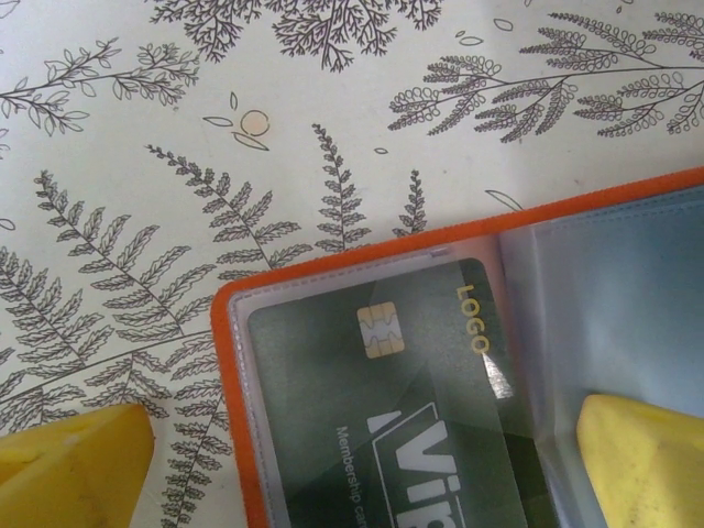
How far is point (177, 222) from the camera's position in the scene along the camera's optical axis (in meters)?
0.108

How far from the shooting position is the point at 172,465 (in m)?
0.101

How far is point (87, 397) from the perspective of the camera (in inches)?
4.04

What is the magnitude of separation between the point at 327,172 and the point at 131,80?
58 mm

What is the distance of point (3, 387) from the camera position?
10.3cm

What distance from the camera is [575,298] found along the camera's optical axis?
9.8 cm

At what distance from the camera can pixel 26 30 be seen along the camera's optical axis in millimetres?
115

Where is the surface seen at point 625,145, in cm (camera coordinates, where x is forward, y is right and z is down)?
(11.1, 7.0, -3.1)

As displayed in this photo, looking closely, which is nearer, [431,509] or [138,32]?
[431,509]

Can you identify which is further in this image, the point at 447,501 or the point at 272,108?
the point at 272,108

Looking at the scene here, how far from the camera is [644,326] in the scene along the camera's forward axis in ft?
0.319

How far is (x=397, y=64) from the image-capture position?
11.4cm

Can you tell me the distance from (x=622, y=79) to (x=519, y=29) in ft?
0.100

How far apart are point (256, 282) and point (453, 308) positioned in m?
0.047

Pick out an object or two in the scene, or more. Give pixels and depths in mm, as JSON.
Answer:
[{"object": "dark chip card", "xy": [374, 385], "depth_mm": 95}]

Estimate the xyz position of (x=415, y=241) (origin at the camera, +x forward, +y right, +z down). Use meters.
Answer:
(0.102, 0.014, -0.006)

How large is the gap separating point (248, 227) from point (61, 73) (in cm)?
6.7

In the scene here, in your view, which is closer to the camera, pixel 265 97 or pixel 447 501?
pixel 447 501
